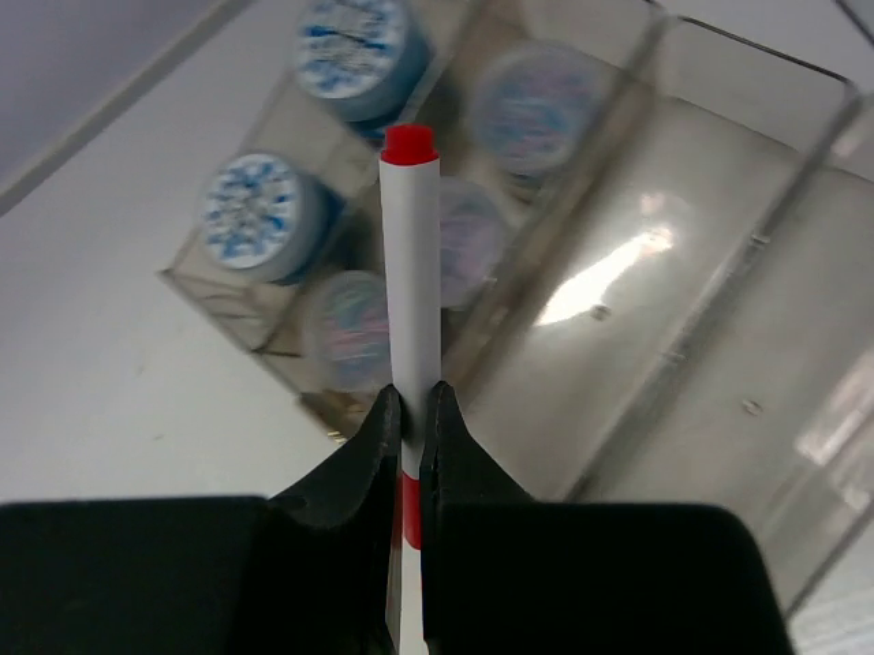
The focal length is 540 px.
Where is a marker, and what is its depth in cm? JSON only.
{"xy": [411, 160], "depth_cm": 11.5}
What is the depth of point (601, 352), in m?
0.263
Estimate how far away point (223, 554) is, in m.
0.032
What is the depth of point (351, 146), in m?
0.330
